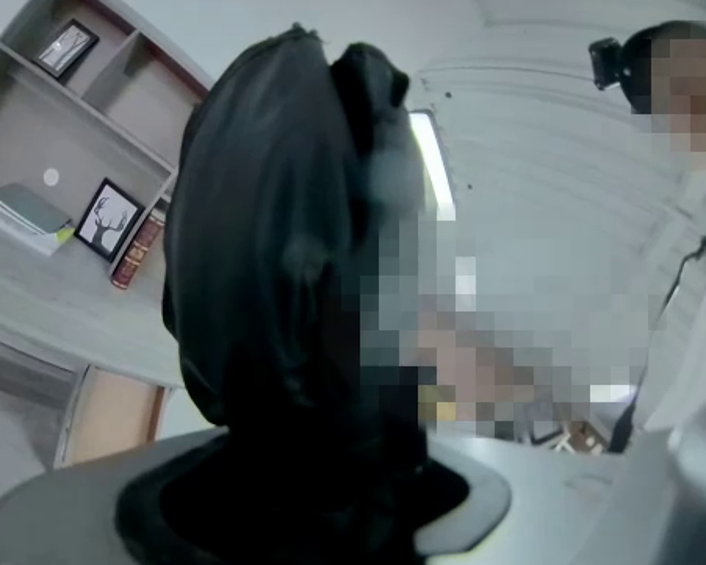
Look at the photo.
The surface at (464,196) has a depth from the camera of 2.662 meters.
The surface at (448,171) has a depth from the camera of 2.013 meters.
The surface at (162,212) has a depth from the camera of 0.490 meters.
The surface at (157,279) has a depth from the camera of 0.641 meters.
